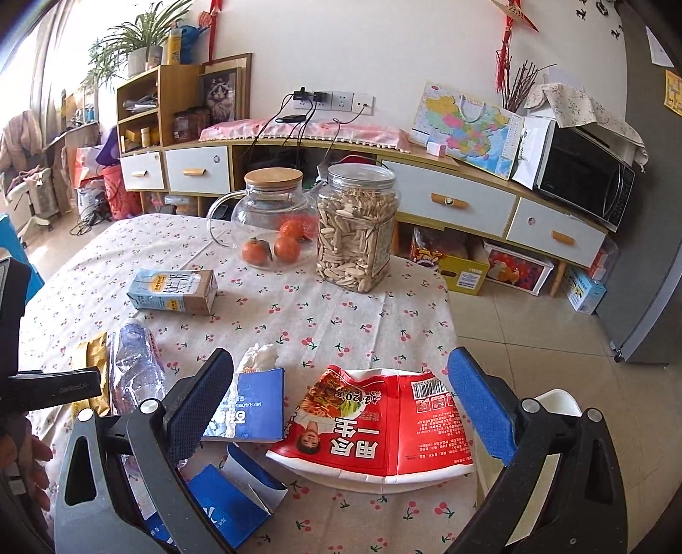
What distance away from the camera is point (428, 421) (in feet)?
0.544

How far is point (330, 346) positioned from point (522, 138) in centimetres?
100.5

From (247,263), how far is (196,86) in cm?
121.0

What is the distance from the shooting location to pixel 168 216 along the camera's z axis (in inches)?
19.73

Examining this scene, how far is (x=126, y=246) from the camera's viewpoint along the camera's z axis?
1.307 ft

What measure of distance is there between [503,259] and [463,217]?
0.898 feet

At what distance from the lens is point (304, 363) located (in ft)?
0.855

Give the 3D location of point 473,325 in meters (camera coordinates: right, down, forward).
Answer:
(0.424, 0.156, 0.764)

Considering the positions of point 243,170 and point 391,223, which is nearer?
point 391,223

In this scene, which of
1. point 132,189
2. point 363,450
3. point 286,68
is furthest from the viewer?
point 132,189

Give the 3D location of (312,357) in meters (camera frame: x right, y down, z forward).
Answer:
(-0.030, 0.084, 0.269)

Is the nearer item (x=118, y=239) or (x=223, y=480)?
(x=223, y=480)

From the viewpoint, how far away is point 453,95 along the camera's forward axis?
79.0 cm

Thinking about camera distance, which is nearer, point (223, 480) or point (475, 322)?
point (223, 480)

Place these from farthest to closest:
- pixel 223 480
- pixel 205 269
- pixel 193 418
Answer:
pixel 205 269, pixel 223 480, pixel 193 418

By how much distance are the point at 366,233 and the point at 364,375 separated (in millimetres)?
176

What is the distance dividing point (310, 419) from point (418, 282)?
271 mm

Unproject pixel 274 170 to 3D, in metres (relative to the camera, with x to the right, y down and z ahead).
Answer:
(-0.102, -0.162, 0.372)

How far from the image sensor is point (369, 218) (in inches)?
11.72

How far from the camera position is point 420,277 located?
0.398m

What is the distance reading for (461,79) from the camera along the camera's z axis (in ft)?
2.444

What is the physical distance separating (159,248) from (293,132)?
63.4 cm

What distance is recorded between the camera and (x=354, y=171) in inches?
11.97
